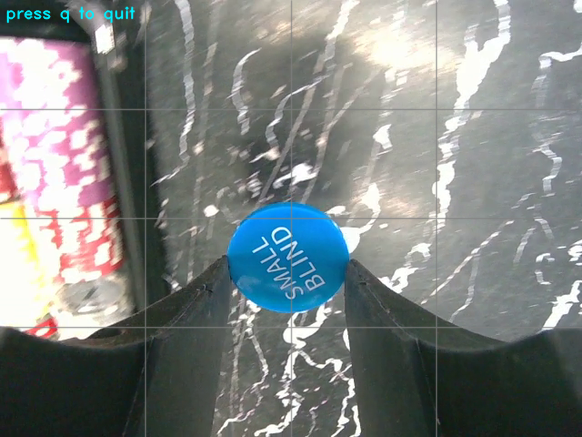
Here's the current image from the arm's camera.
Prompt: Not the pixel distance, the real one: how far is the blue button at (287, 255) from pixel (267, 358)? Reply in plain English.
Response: The distance is about 5.4 inches.

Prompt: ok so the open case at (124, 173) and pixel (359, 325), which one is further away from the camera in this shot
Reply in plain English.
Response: The open case at (124, 173), it's more distant.

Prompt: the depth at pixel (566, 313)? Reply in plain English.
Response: 8.8 inches from the camera.

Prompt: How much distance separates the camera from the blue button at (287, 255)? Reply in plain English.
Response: Roughly 5.6 inches from the viewpoint.

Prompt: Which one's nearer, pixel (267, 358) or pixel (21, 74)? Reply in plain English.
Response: Pixel (21, 74) is nearer the lens.

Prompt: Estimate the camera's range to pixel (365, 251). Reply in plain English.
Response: It's about 8.3 inches away.

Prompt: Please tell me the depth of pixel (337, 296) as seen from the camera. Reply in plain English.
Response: Estimated at 8.9 inches.

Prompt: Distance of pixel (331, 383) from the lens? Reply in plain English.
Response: Somewhere near 10.1 inches.

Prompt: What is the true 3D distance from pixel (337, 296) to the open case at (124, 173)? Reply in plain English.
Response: My estimate is 5.6 inches.

